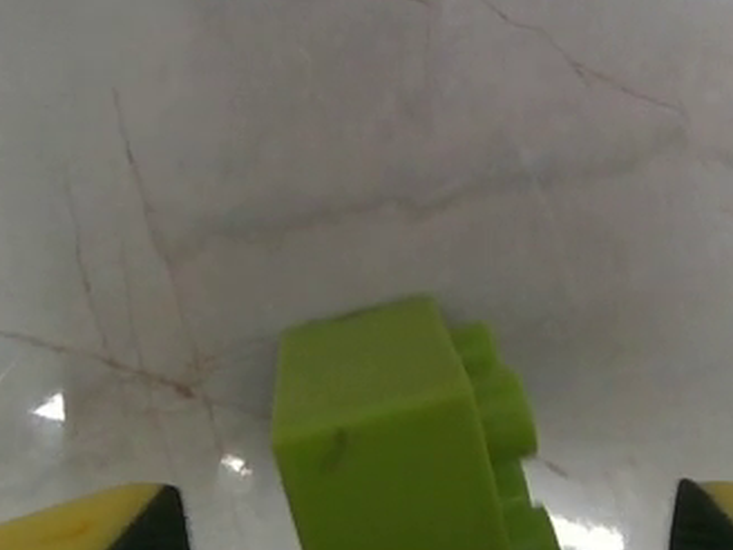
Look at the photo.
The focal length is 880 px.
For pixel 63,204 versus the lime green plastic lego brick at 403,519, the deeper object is pixel 63,204.
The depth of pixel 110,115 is 103 mm.
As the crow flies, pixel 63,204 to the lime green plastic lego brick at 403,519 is 55 mm.
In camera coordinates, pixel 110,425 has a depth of 113 mm.
